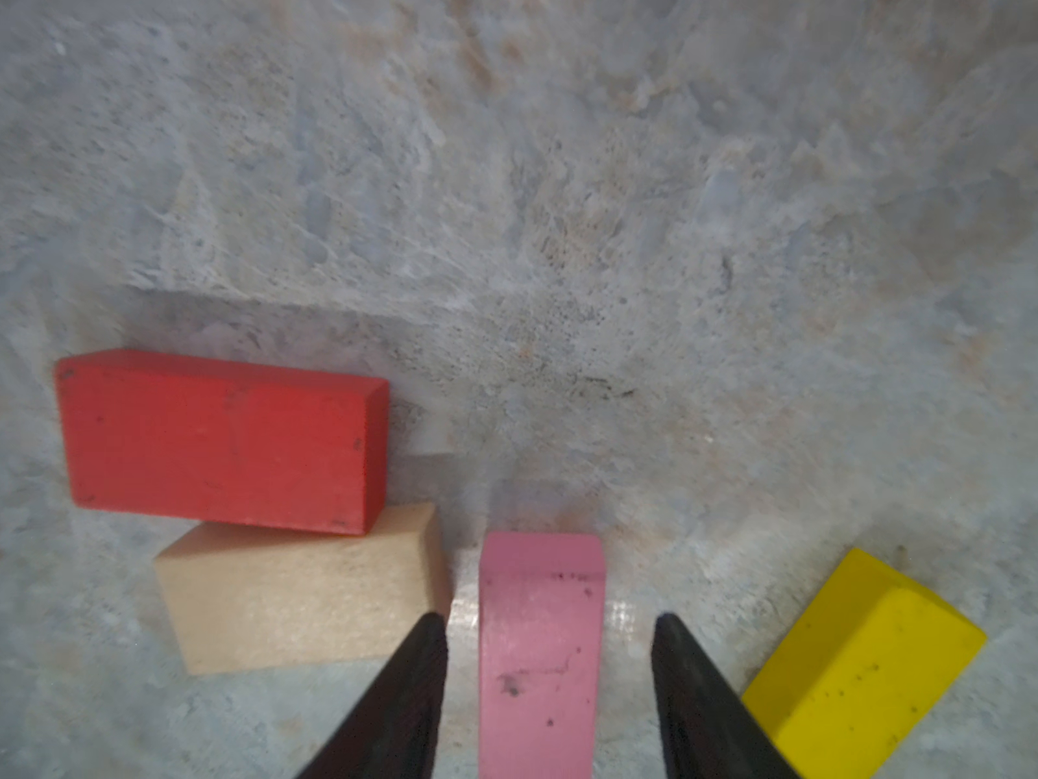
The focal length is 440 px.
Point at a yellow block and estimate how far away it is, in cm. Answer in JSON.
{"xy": [863, 667], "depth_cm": 10.7}
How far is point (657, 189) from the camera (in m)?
0.096
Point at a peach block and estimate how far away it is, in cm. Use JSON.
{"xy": [295, 593], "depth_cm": 10.0}
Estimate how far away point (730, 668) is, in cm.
12.5
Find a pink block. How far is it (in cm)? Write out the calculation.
Position in the image: (539, 675)
Opposite edges: (479, 655), (599, 656)
Apparent span = √((599 − 479)² + (656 − 655)²) = 120 px
Real span ≈ 2.9 cm
Depth = focal length × real span ÷ apparent span = 440 × 2.9 ÷ 120 = 10.6 cm
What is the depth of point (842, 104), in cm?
9.3
